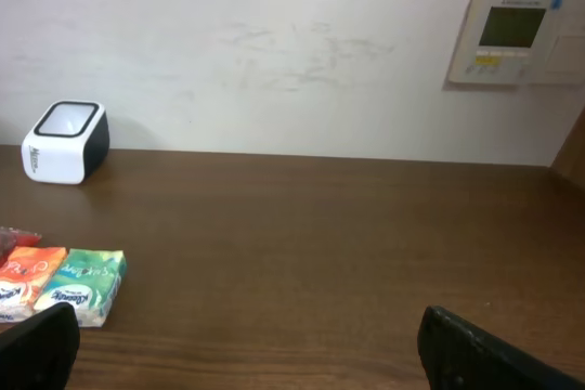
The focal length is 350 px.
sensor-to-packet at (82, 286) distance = 293 mm.
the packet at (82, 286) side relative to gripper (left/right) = Left.
